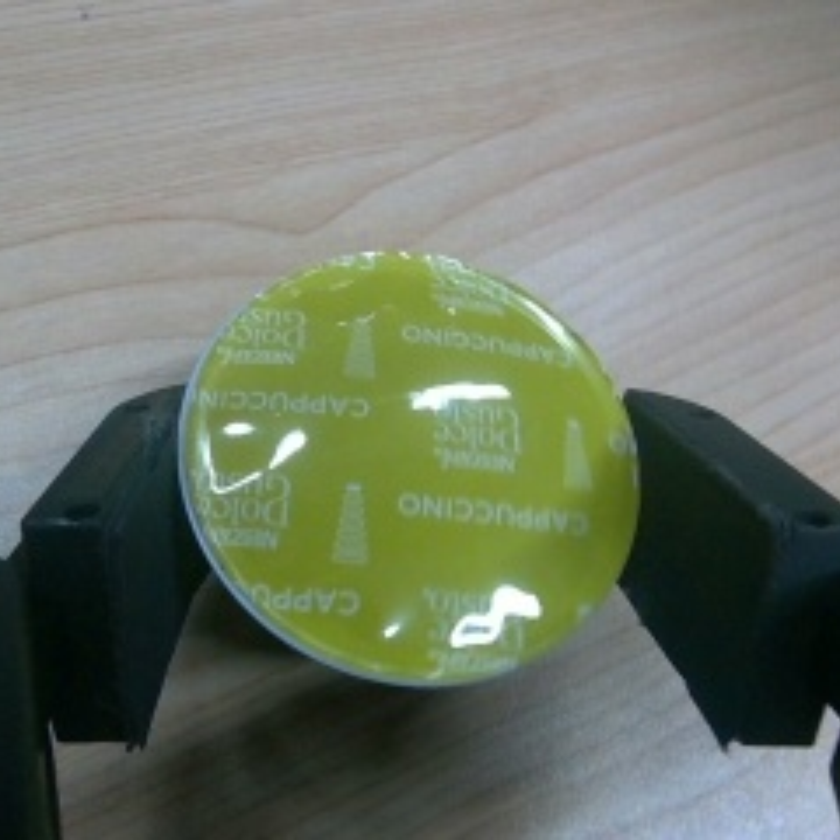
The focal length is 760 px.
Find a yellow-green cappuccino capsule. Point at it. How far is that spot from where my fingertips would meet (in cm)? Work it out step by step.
Where the fingertips would meet: at (404, 471), depth ≈ 11.4 cm
Yellow-green cappuccino capsule: at (407, 463), depth ≈ 7.7 cm
Forward = object depth - fingertip depth = 7.7 - 11.4 = -3.7 cm
Right of the fingertips ≈ -0.3 cm
Down from the fingertips ≈ -0.3 cm
Total distance = √(forward² + right² + down²) = √((-3.7)² + (-0.3)² + (-0.3)²) = 3.7 cm
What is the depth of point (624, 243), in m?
0.150
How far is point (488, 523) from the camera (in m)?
0.075
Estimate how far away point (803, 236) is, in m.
0.155
